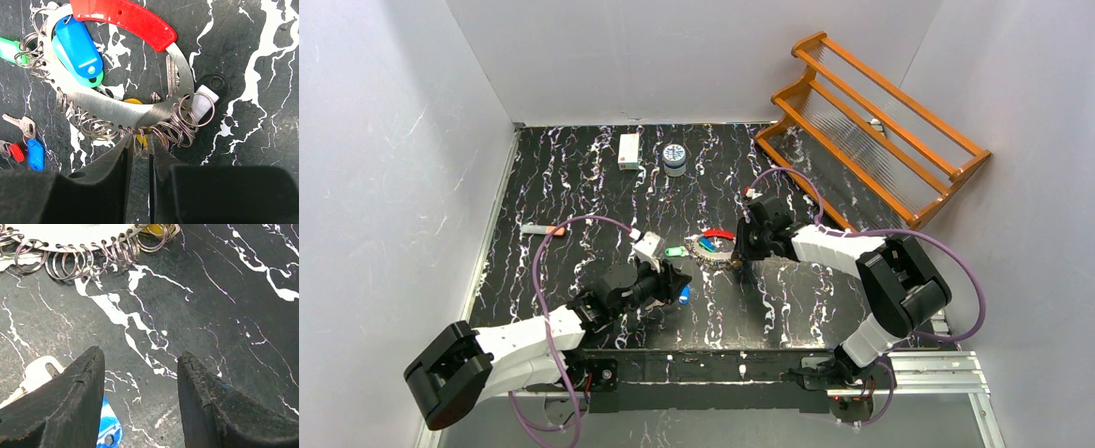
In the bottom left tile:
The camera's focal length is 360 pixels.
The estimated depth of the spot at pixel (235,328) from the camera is 11.2 inches.
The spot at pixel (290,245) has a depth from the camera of 13.3 inches.
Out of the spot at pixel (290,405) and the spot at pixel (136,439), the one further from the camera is the spot at pixel (290,405).
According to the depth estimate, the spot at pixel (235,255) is 12.1 inches from the camera.
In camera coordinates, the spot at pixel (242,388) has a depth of 10.7 inches.
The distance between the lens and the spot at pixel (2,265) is 8.9 inches.
